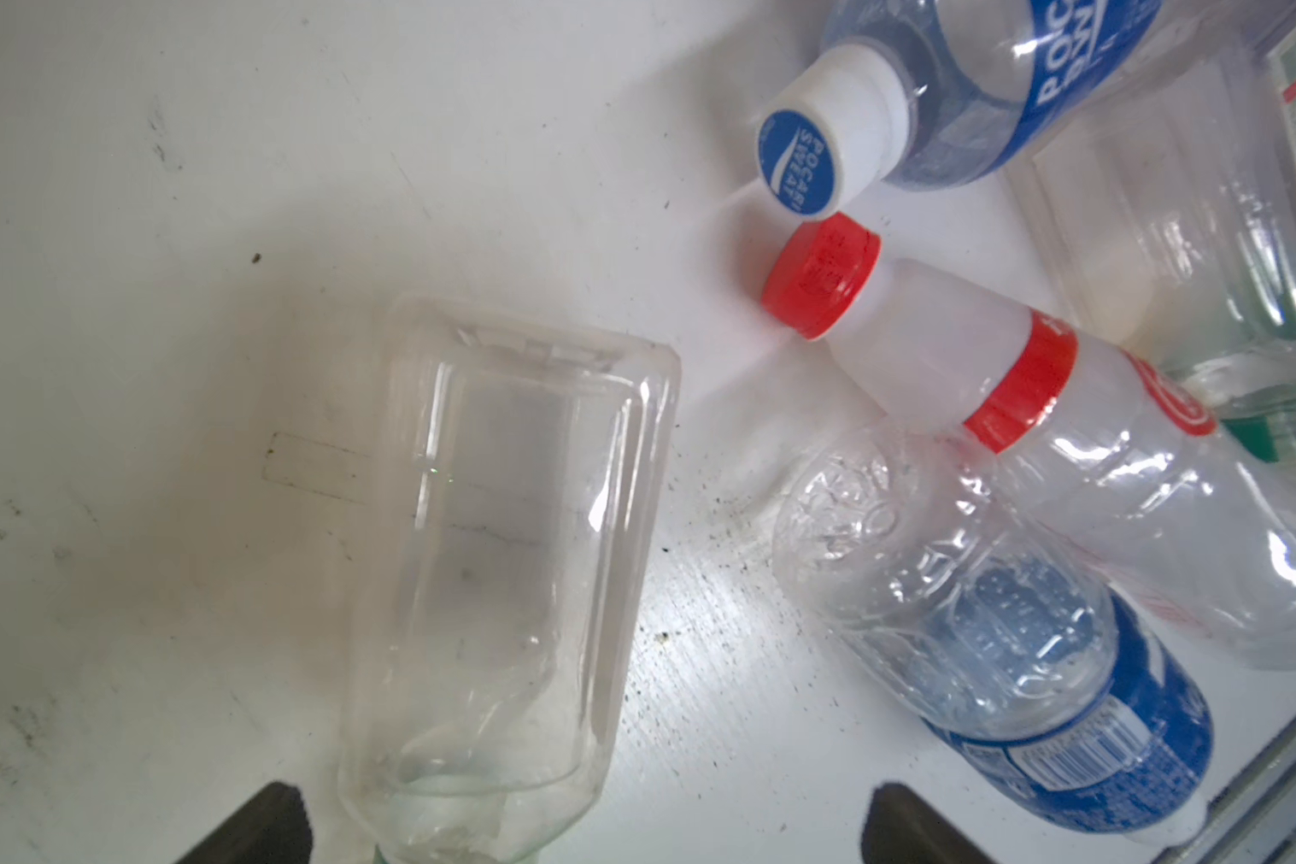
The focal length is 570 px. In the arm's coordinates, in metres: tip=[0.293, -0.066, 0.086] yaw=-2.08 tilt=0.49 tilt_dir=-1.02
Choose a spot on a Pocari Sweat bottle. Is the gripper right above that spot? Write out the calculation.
Pocari Sweat bottle: at (952, 67)
Where the gripper would land: (524, 664)
Error right in the picture: about 0.090 m
Error up in the picture: about 0.138 m
Picture right, in the arm's axes = (cos(yaw), sin(yaw)) = (cos(-2.08), sin(-2.08)) = (-0.487, -0.873)
Picture up, in the arm's axes = (-sin(yaw), cos(yaw)) = (0.873, -0.487)
Move = error right * picture right + error up * picture up = 0.090 * (-0.487, -0.873) + 0.138 * (0.873, -0.487) = (0.077, -0.146) m
Target = tip + move = (0.293, -0.066) + (0.077, -0.146) = (0.370, -0.212) m
Distance to move = sqrt(0.077^2 + (-0.146)^2) = 0.165 m
Lined up (within 0.02 m)? 0.165 >= 0.02, so no
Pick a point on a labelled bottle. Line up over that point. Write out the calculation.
Labelled bottle: at (963, 604)
Where the gripper would land: (524, 664)
Error right in the picture: about 0.097 m
Error up in the picture: about 0.022 m
Picture right, in the arm's axes = (cos(yaw), sin(yaw)) = (cos(-2.08), sin(-2.08)) = (-0.487, -0.873)
Picture up, in the arm's axes = (-sin(yaw), cos(yaw)) = (0.873, -0.487)
Move = error right * picture right + error up * picture up = 0.097 * (-0.487, -0.873) + 0.022 * (0.873, -0.487) = (-0.028, -0.095) m
Target = tip + move = (0.293, -0.066) + (-0.028, -0.095) = (0.265, -0.161) m
Distance to move = sqrt((-0.028)^2 + (-0.095)^2) = 0.099 m
Lined up already (within 0.02 m)? 0.099 >= 0.02, so no
